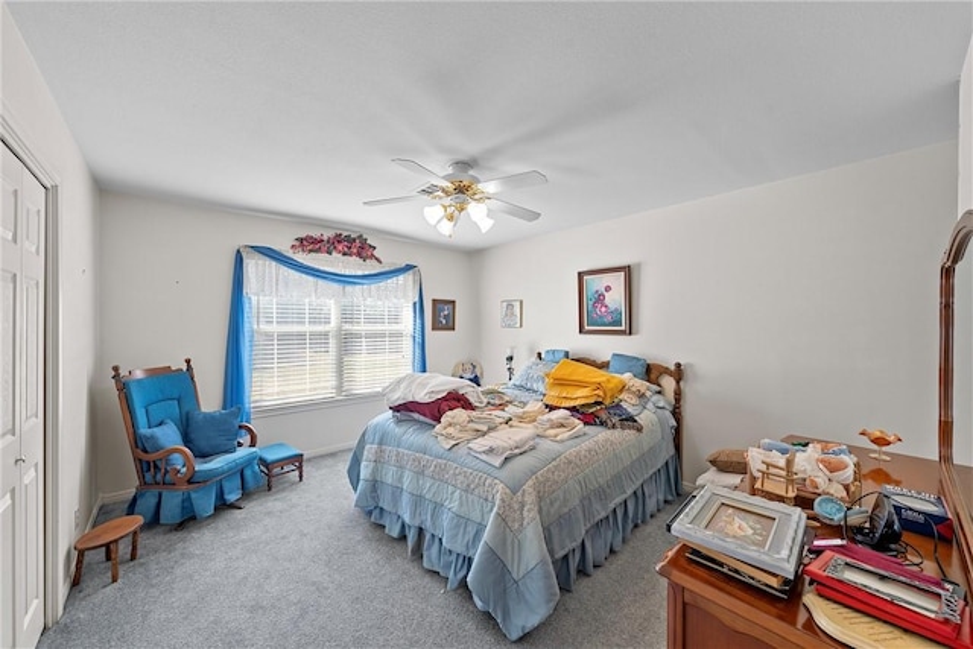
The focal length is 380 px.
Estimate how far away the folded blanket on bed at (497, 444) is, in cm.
214.5
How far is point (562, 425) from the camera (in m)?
2.526
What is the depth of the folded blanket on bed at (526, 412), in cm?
283.8
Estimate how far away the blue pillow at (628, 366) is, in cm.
353.1
